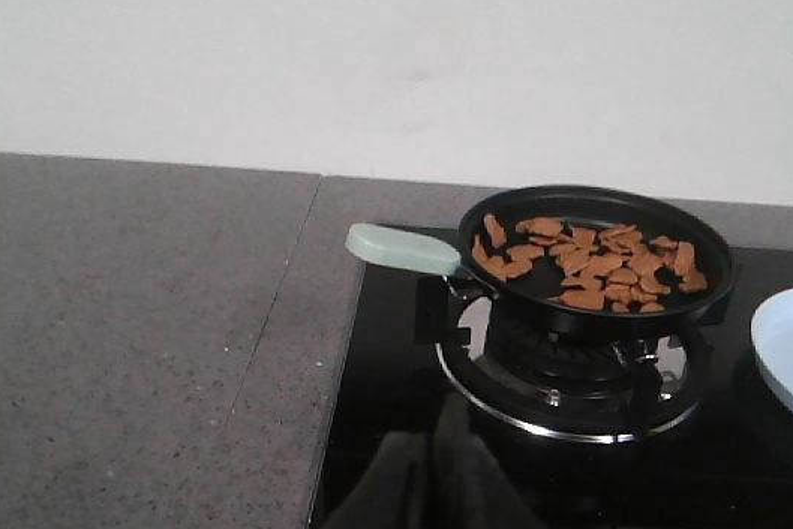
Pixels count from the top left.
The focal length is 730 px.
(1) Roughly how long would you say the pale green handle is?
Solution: 0.060 meters.
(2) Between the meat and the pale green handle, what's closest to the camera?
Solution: The pale green handle.
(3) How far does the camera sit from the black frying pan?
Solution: 0.409 meters.
